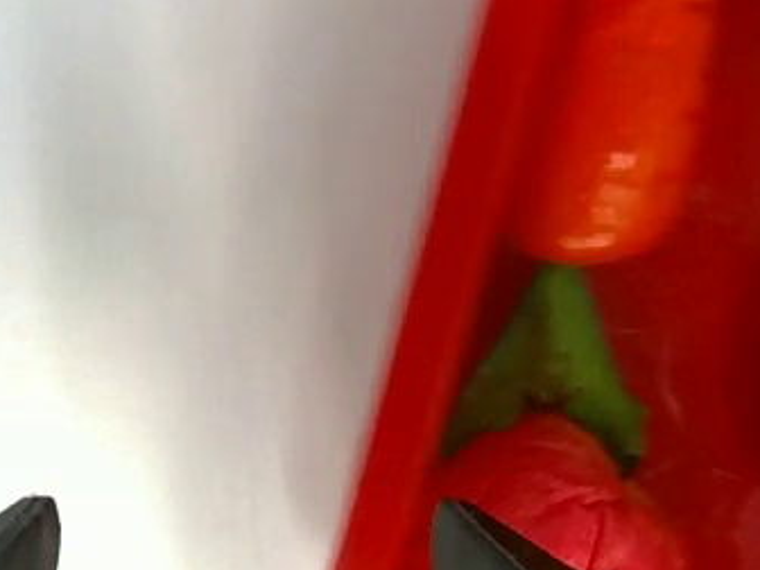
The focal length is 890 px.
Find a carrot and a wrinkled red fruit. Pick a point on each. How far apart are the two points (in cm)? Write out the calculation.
Carrot: at (607, 202), depth ≈ 19.5 cm
Wrinkled red fruit: at (541, 476), depth ≈ 20.0 cm
Offset across the image ≈ 6.2 cm
Depth offset = 20.0 − 19.5 = 0.5 cm
Total distance = √(offset across the image² + depth offset²) = √(6.2² + 0.5²) = 6.2 cm
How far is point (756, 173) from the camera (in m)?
0.225
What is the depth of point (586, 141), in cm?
19.1
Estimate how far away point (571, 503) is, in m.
0.194
